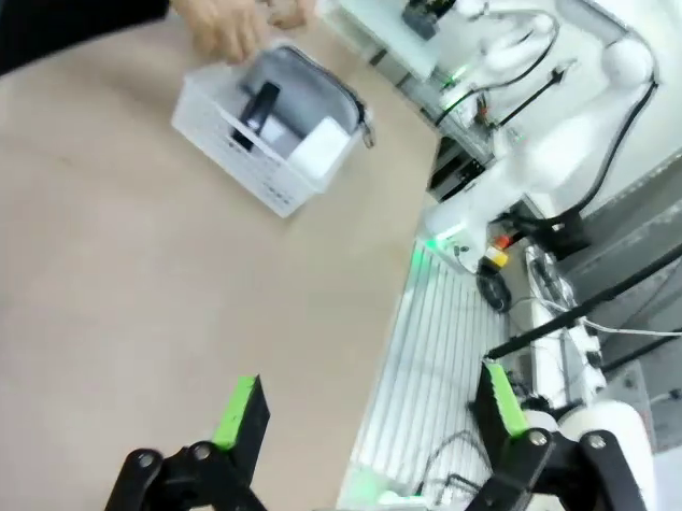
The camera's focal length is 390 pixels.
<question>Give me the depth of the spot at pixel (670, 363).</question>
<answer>Approx. 2.044m</answer>
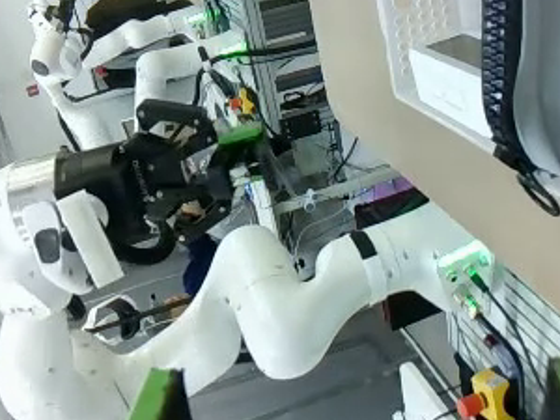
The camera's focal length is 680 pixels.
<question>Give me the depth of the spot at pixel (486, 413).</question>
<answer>Approx. 1.052m</answer>
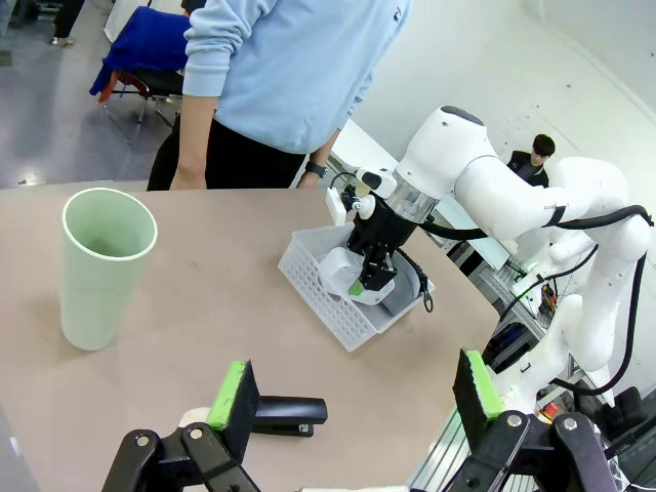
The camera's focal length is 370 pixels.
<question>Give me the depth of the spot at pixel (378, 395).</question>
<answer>Approx. 0.549m</answer>
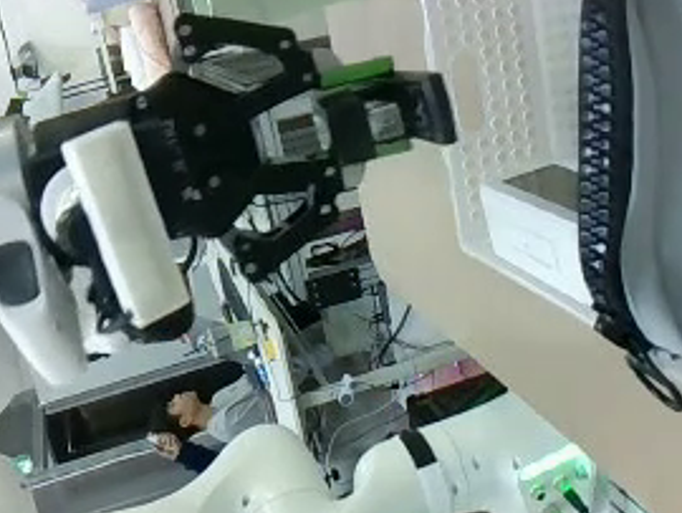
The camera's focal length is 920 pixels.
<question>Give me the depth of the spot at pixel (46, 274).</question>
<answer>Approx. 0.379m</answer>
